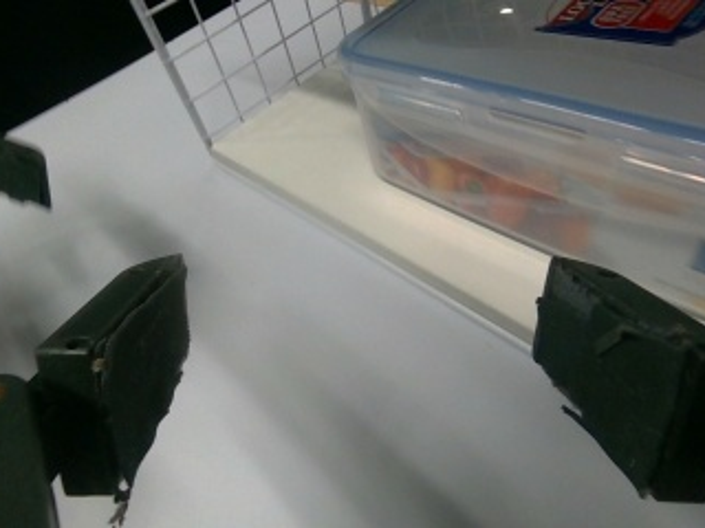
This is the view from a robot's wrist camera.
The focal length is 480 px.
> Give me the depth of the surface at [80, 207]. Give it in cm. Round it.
31 cm
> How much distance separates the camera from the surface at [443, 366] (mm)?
185 mm
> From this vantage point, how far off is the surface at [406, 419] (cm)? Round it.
17 cm
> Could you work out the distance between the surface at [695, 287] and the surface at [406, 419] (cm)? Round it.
10 cm
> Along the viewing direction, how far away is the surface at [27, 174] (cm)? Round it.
18 cm
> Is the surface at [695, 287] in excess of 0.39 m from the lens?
no
